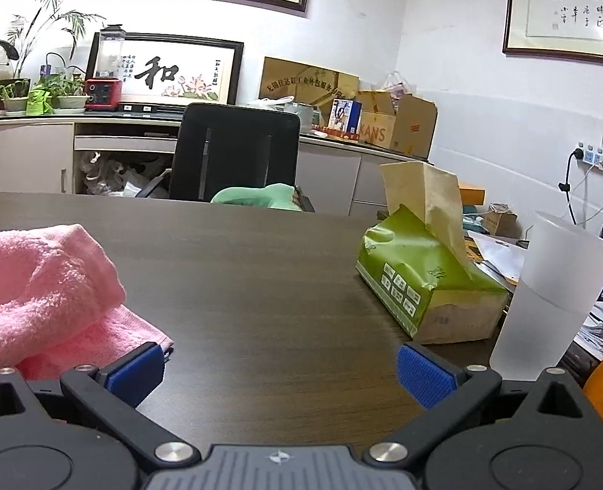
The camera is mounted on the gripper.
Question: Q: distance between the green tissue pack at [425, 279] and the pink towel at [3, 294]?
Answer: The Euclidean distance from the green tissue pack at [425, 279] to the pink towel at [3, 294] measures 10.9 inches.

Question: Q: distance between the dark wooden table at [256, 275] and the frosted plastic cup at [546, 298]?
Answer: The Euclidean distance from the dark wooden table at [256, 275] to the frosted plastic cup at [546, 298] measures 9.8 inches.

Question: Q: distance between point [307, 204] and the black chair at [236, 152]?
Answer: The Euclidean distance from point [307, 204] to the black chair at [236, 152] measures 13.0 inches.

Question: Q: distance between point [110, 184] and point [371, 173]?
Answer: The Euclidean distance from point [110, 184] to point [371, 173] measures 45.2 inches.

